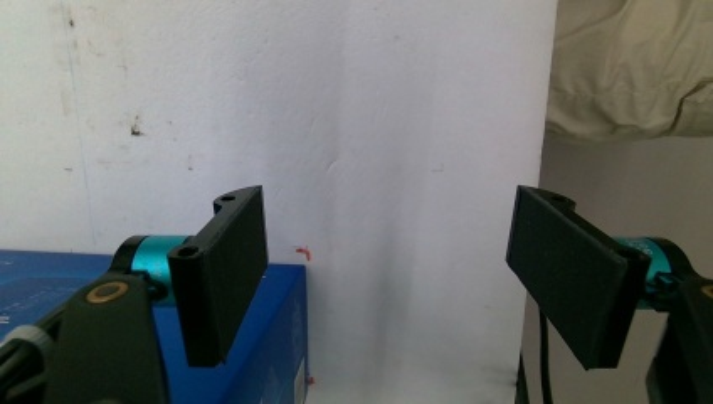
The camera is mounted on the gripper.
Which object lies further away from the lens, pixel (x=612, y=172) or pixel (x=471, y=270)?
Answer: pixel (x=612, y=172)
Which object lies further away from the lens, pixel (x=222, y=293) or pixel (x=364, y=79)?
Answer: pixel (x=364, y=79)
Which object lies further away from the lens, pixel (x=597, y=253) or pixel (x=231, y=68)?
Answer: pixel (x=231, y=68)
